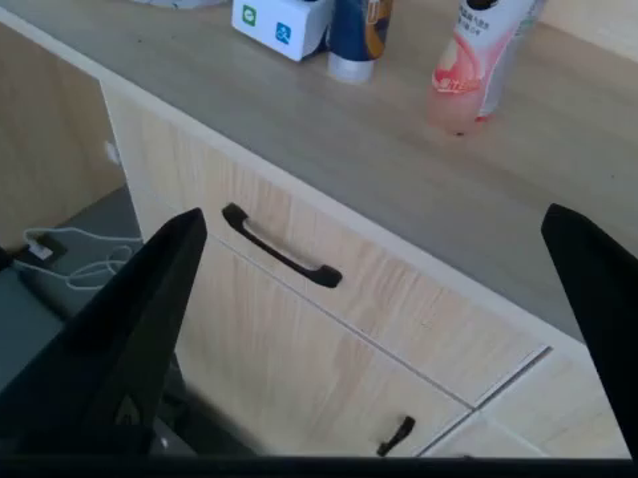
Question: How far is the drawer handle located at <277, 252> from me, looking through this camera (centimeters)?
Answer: 41.1 centimeters

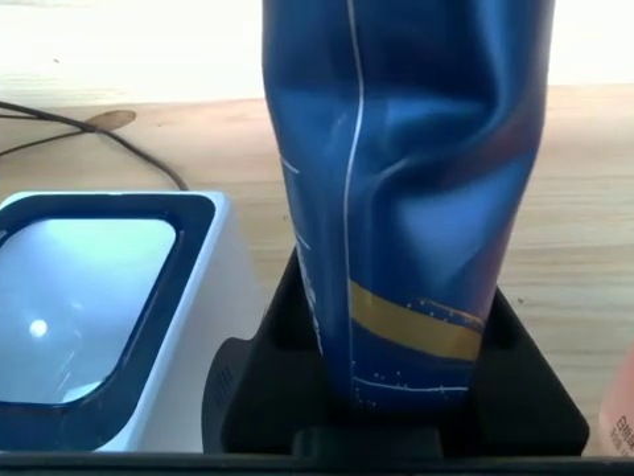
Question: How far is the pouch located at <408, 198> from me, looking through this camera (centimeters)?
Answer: 5.0 centimeters

